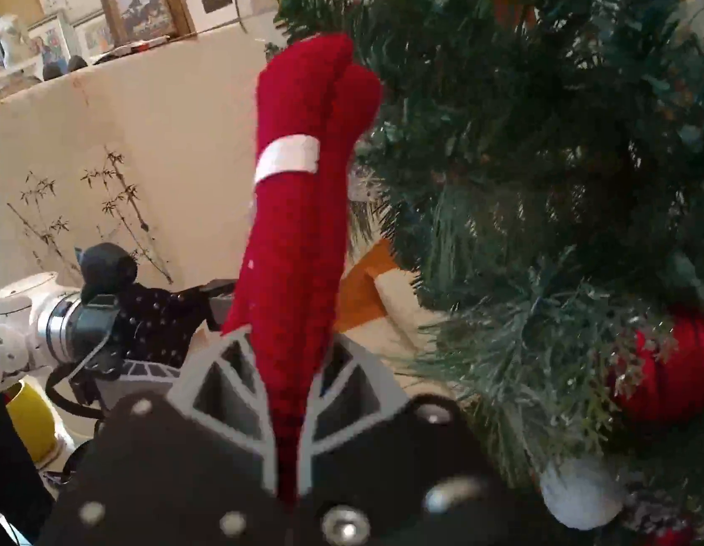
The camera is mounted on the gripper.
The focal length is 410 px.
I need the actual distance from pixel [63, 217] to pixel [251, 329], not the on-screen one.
Roughly 155.1 cm in a straight line.
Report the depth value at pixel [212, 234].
Looks like 150.6 cm.
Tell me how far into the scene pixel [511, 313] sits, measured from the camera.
About 23.6 cm.
